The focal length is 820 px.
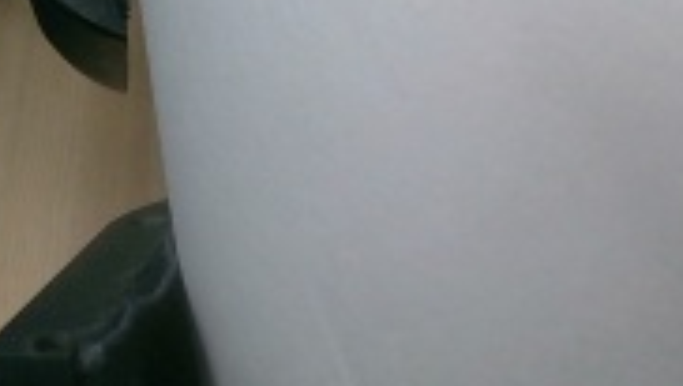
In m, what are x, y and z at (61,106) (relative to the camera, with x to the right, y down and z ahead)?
(-0.099, -0.031, 0.307)

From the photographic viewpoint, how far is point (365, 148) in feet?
0.195

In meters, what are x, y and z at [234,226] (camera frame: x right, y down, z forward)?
(-0.009, 0.003, 0.069)

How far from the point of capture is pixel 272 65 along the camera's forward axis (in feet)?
0.203

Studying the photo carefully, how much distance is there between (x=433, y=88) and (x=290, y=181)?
0.014 metres

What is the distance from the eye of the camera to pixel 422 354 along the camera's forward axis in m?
0.061

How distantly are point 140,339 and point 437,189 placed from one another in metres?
0.030

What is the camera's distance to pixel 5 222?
0.917 ft

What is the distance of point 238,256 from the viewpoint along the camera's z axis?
0.227 ft

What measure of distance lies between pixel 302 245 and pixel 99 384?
20 mm

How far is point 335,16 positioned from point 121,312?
3.2cm

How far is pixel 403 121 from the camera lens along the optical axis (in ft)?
0.190

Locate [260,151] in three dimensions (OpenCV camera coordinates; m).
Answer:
(-0.006, -0.003, 0.064)

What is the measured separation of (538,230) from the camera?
0.057m

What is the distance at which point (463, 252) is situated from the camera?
59mm

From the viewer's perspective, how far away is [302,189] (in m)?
0.063
